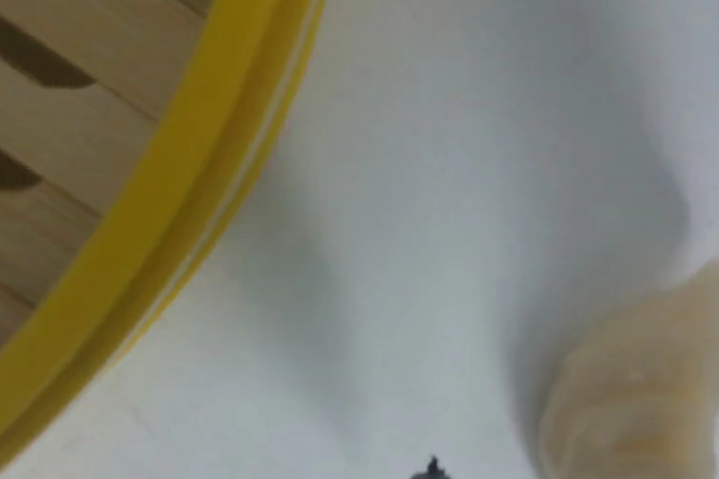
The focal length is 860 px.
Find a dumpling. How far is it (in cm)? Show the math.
Position in the image: (640, 383)
Endpoints: (539, 448), (713, 453)
Apparent size = sqrt((713 - 539)**2 + (453 - 448)**2) = 174 px
Actual size ~ 2.8 cm
Depth = focal length * actual size / apparent size = 860 * 2.8 / 174 = 13.8 cm
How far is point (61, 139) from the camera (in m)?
0.105
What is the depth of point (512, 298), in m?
0.143
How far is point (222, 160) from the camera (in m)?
0.079
